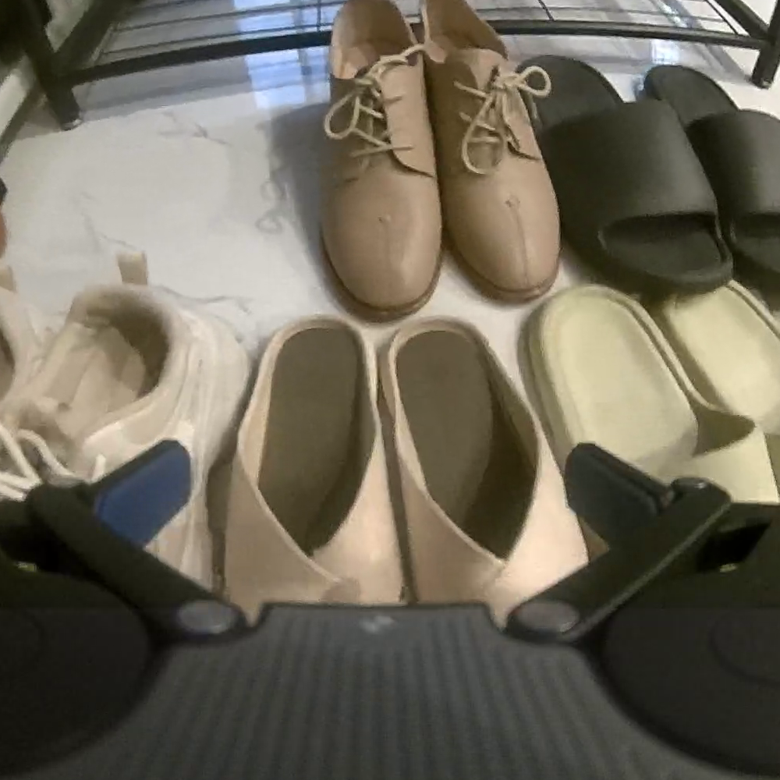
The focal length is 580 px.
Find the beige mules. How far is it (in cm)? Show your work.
Location: (402, 450)
Opposite edges: (400, 479), (550, 454)
Size in the image = √((550 - 400)² + (479 - 454)²) = 152 px
Physical size ≈ 7.6 cm
Depth = focal length · physical size / size in the image = 580 · 7.6 / 152 = 29.0 cm
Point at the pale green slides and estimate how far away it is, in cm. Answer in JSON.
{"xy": [703, 409], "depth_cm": 30.9}
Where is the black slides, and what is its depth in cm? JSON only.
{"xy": [683, 177], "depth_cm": 35.6}
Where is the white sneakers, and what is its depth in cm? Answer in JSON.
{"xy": [83, 395], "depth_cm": 27.5}
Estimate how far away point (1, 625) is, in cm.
4.9
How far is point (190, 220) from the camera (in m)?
0.43
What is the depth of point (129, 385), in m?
0.30
